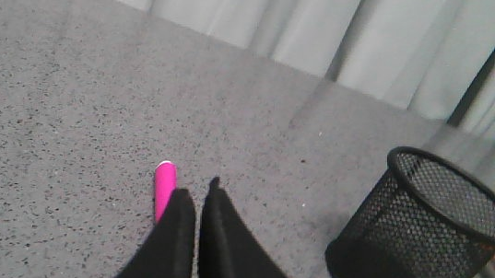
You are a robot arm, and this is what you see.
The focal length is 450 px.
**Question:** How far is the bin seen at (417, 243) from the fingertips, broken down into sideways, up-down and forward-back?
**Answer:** Right by 136 mm, then down by 115 mm, then forward by 134 mm

